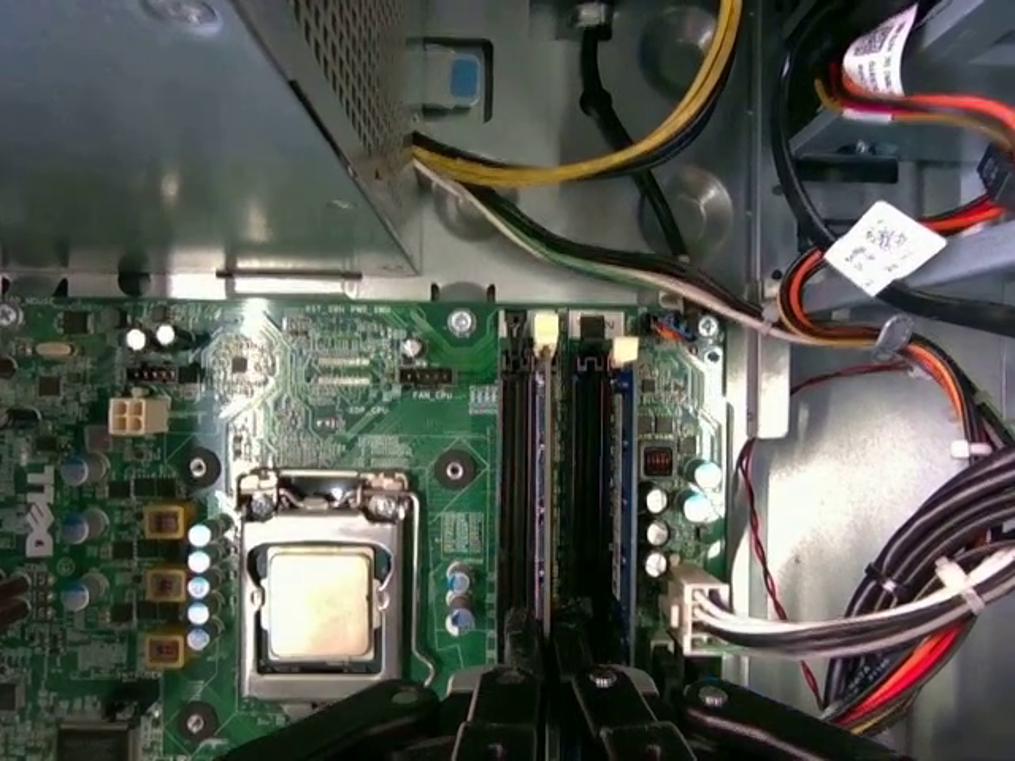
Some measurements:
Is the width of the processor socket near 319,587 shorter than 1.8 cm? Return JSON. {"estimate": false}
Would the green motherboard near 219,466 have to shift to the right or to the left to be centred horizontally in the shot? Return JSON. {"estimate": "right"}
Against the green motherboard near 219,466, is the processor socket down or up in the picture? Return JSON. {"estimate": "down"}
